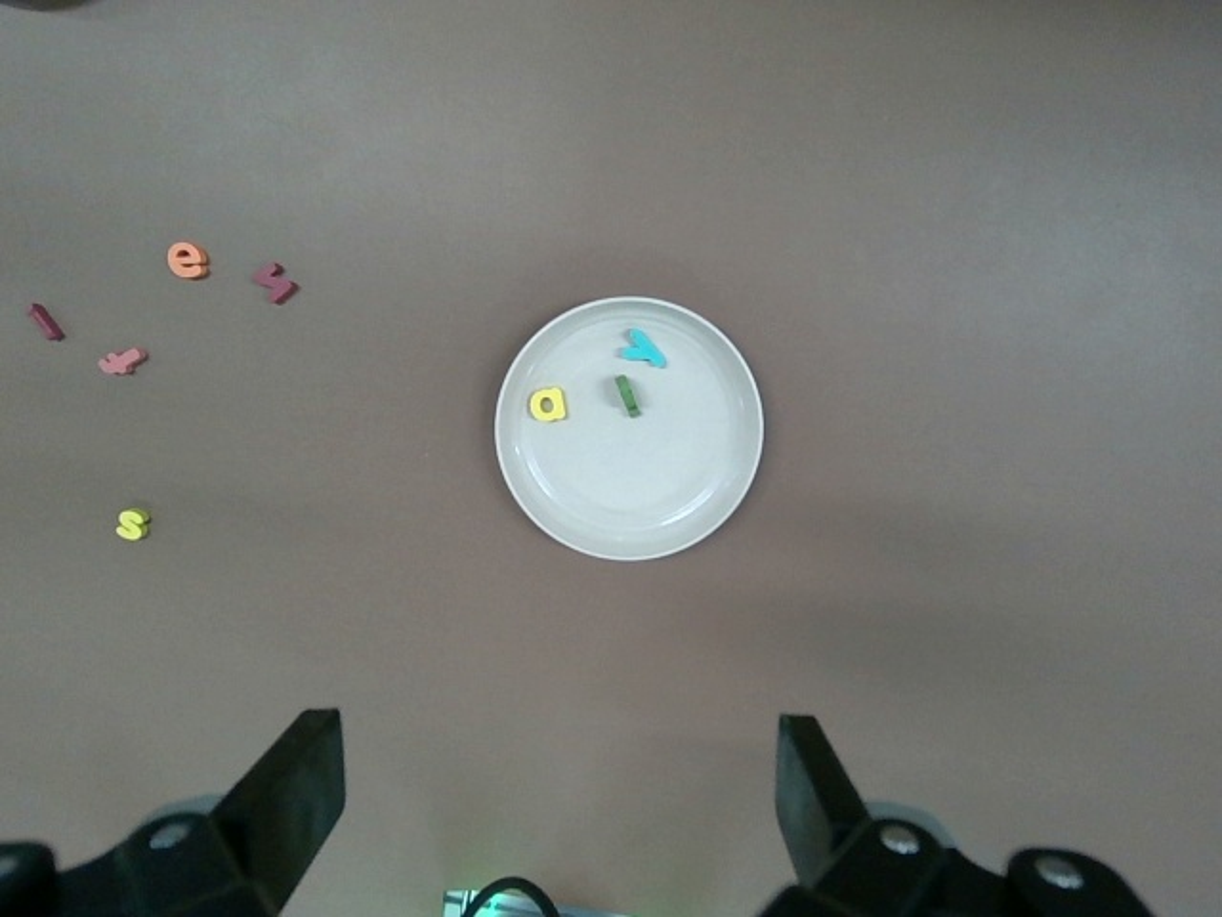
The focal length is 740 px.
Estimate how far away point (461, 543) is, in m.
0.596
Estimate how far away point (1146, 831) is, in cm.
62.9
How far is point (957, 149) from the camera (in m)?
0.521
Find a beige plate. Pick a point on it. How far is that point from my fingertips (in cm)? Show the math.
Where the fingertips would meet: pixel (567, 730), depth ≈ 16.4 cm
Beige plate: pixel (631, 486), depth ≈ 57.7 cm
Ahead = object depth - fingertip depth = 57.7 - 16.4 = 41.3 cm
Right of the fingertips ≈ 2.3 cm
Down from the fingertips ≈ -4.1 cm
Total distance = sqrt(ahead^2 + right^2 + down^2) = sqrt(41.3^2 + 2.3^2 + (-4.1)^2) = 41.6 cm
